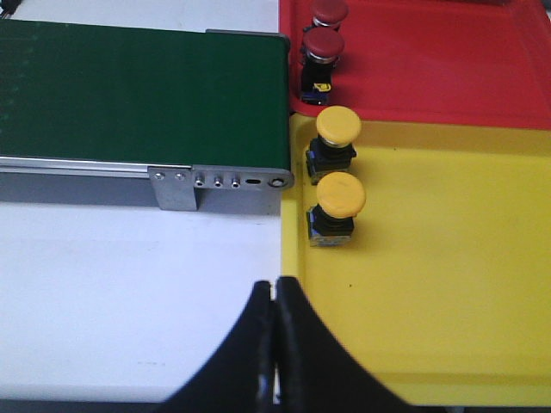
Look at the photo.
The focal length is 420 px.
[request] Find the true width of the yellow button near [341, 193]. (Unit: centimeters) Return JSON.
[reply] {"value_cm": 3.6}
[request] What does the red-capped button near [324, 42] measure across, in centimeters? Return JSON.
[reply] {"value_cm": 3.8}
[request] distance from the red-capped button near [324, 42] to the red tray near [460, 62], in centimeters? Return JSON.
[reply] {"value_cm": 20.6}
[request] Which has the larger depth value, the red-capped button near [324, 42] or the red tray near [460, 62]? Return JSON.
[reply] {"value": "red tray"}
